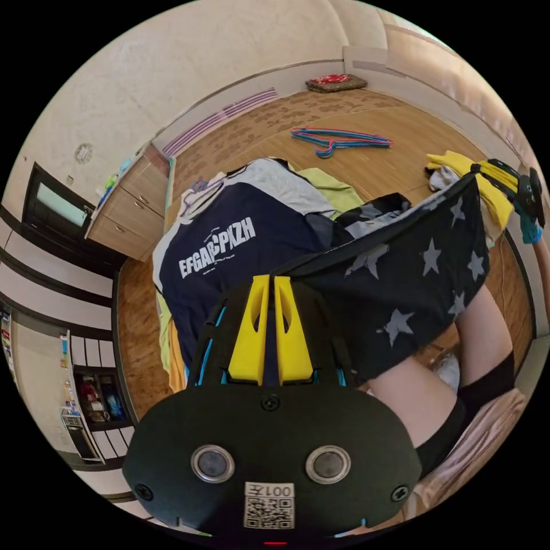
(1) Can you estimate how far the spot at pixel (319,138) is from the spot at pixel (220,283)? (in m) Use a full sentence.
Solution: The actual distance between the spot at pixel (220,283) and the spot at pixel (319,138) is close to 0.697 metres.
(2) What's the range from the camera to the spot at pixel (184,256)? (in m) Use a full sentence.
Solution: The spot at pixel (184,256) has a depth from the camera of 0.458 metres.
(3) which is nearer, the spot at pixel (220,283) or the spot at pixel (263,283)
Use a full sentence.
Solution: Checking the spot at pixel (220,283) against the spot at pixel (263,283), the one with less depth is the spot at pixel (263,283).
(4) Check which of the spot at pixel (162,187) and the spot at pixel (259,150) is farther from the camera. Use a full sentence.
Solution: When the spot at pixel (162,187) and the spot at pixel (259,150) are compared by camera distance, the farther is the spot at pixel (162,187).
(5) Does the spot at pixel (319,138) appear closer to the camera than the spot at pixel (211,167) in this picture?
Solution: Yes
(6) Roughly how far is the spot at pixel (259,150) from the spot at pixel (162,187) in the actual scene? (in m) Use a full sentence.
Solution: The spot at pixel (259,150) and the spot at pixel (162,187) are 1.014 metres apart.
